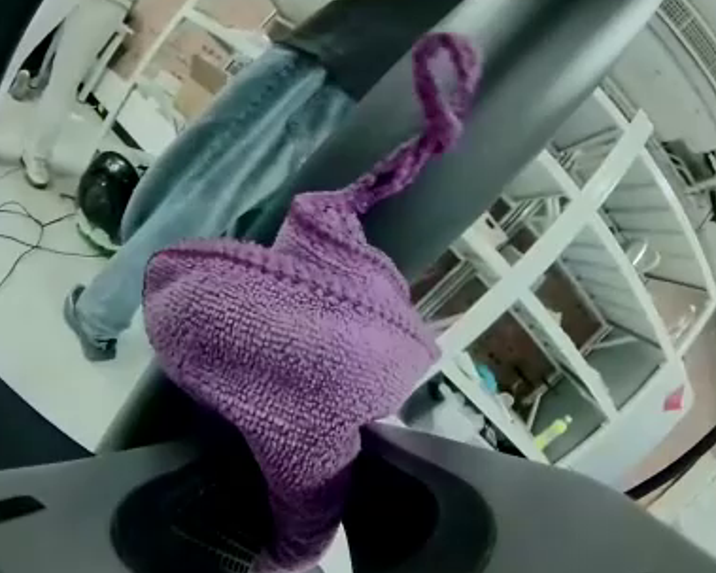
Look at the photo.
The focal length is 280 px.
the purple knitted cloth at x=282, y=339 depth:
7.2 centimetres
depth reading for the surface at x=501, y=290:
104.8 centimetres
the surface at x=501, y=290 distance from the purple knitted cloth at x=282, y=339:
112.6 centimetres
the surface at x=176, y=87 distance to camera:
104.1 centimetres
the surface at x=176, y=87–the surface at x=108, y=303 distance:
116.7 centimetres
camera-to-surface at x=61, y=148 distance:
98.7 centimetres
the surface at x=61, y=148 → the surface at x=114, y=118 length:
39.2 centimetres
the surface at x=567, y=144-the surface at x=91, y=157 closer to camera:
The surface at x=91, y=157
